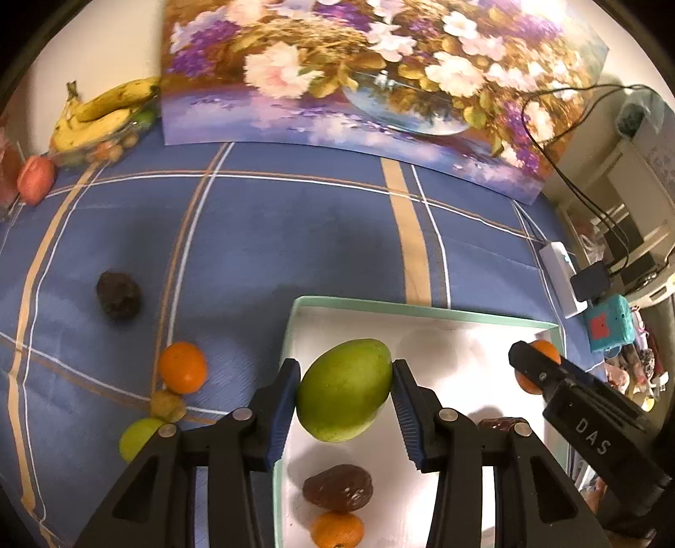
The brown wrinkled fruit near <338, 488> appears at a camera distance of 12.6 centimetres.
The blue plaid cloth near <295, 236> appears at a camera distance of 21.7 centimetres.
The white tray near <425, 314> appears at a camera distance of 19.5 centimetres.
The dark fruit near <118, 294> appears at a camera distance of 14.1 centimetres.
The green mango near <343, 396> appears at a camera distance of 9.2 centimetres.
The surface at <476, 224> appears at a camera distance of 28.5 centimetres.
